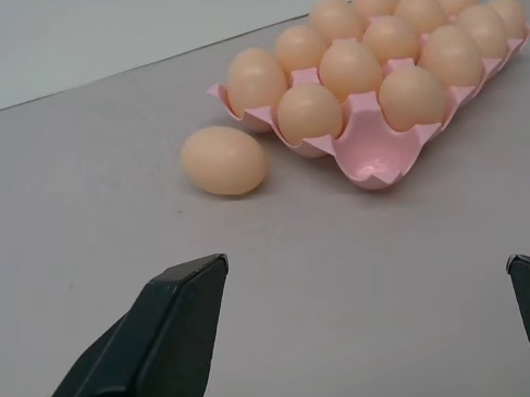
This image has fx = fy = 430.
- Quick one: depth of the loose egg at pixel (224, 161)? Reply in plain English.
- 22.6 cm, roughly.
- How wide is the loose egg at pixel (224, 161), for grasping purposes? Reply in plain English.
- Just about 4.6 cm.
